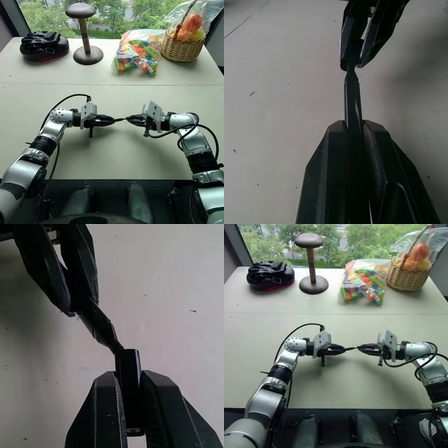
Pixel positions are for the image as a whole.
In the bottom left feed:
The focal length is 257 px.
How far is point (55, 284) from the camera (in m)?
0.140
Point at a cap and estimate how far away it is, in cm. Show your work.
Location: (129, 373)
Edges: (127, 349), (132, 436)
Size in the image = sqrt((132 - 127)^2 + (436 - 349)^2) = 87 px
Physical size: about 3.4 cm
Depth = focal length * physical size / size in the image = 257 * 3.4 / 87 = 10.0 cm
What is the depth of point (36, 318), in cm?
16.9
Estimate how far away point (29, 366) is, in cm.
14.8
